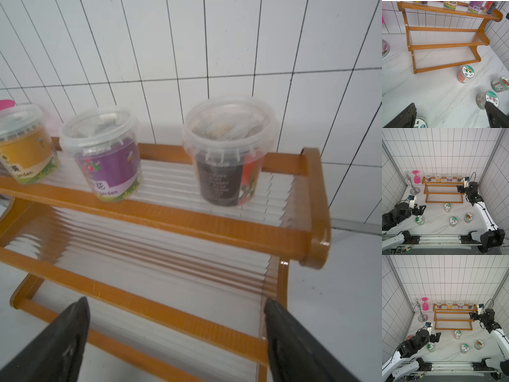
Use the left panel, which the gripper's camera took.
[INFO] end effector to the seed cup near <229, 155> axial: 3 inches
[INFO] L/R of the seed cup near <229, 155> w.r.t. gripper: right
